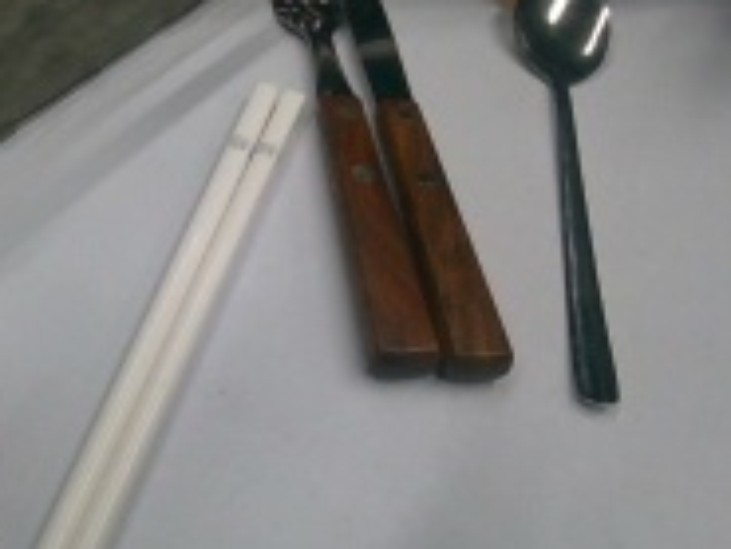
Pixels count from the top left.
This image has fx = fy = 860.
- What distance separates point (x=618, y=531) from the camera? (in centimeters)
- approximately 18.2 cm
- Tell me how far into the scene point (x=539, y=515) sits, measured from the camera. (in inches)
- approximately 7.1 in
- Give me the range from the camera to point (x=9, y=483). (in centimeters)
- approximately 16.4 cm
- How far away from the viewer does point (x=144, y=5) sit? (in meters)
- approximately 0.262 m
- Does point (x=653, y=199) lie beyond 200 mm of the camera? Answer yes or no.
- yes
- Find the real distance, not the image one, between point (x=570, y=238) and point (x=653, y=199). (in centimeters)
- approximately 3.8 cm
